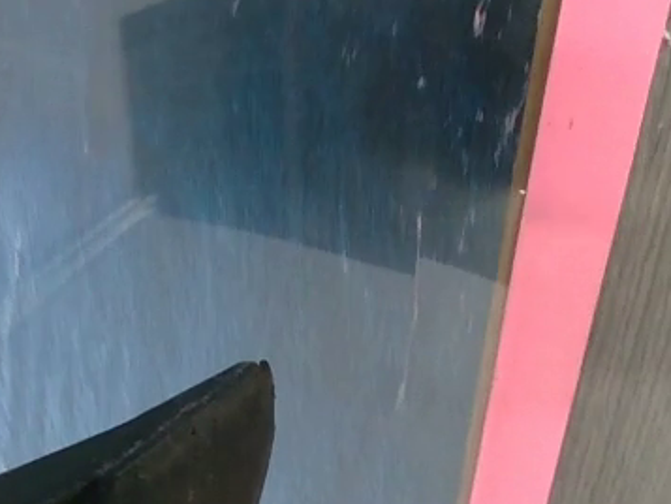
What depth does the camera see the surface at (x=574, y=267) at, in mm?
Around 176mm.
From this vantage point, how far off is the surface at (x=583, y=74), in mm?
Around 158mm.
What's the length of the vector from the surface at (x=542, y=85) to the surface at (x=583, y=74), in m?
Around 0.011m.
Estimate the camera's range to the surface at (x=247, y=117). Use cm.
Around 19.2cm.
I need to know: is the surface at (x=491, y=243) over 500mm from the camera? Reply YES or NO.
NO.
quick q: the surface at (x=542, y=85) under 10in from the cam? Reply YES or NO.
YES.
